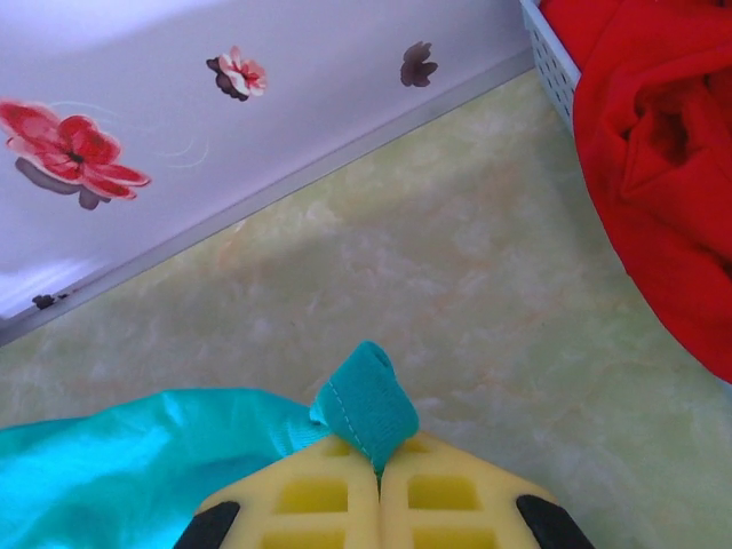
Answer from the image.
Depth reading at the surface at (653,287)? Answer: 187 mm.
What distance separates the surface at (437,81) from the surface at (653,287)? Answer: 268 mm.
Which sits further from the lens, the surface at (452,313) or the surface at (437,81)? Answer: The surface at (437,81).
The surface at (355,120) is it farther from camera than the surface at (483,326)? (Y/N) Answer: Y.
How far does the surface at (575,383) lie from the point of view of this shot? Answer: 254 mm.
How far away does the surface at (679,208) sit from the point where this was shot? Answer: 176 mm.
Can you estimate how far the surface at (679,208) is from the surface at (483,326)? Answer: 137 mm.
